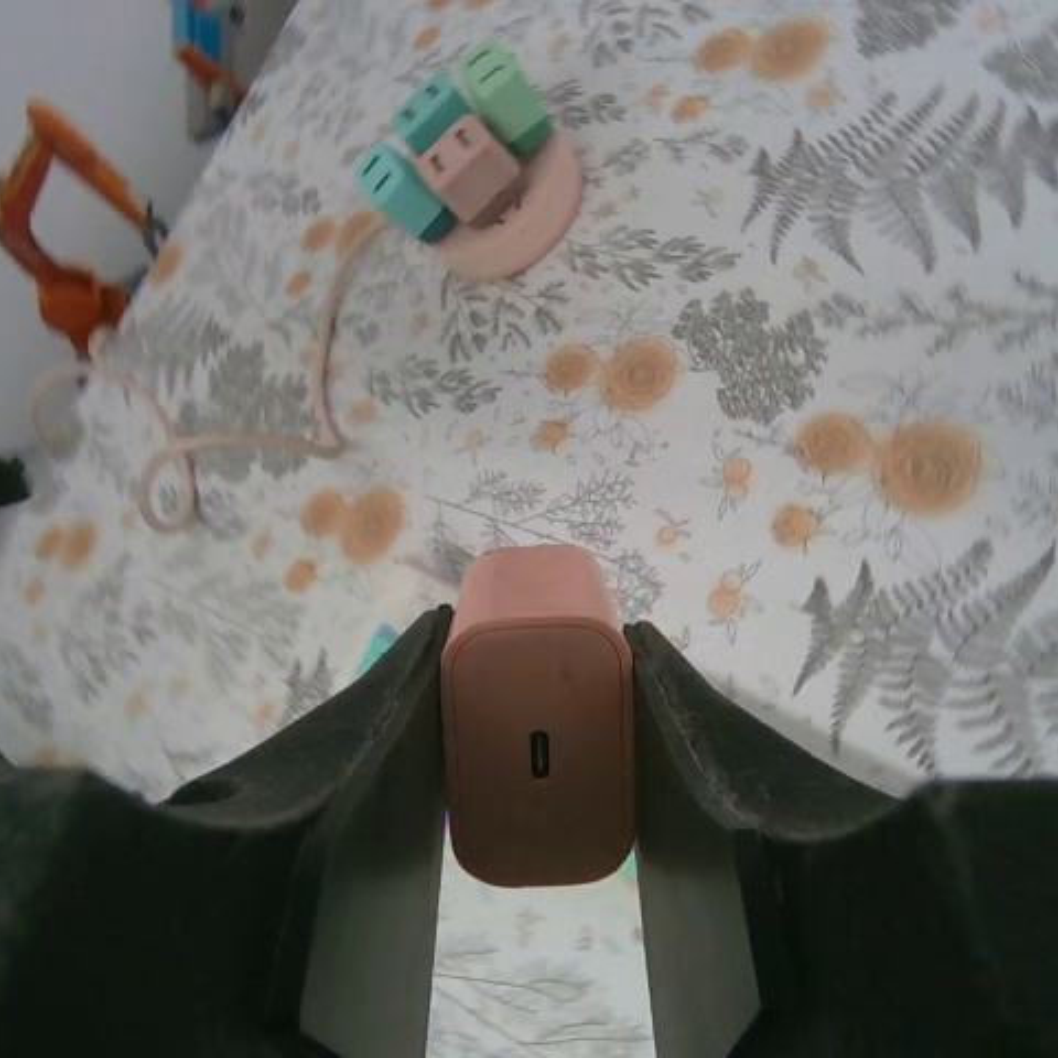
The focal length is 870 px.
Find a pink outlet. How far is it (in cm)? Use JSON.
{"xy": [470, 170], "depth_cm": 44.0}
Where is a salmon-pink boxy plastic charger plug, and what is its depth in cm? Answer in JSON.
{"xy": [538, 704], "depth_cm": 11.9}
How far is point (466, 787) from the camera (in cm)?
12.0
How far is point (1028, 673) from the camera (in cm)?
30.9
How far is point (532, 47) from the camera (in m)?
0.562
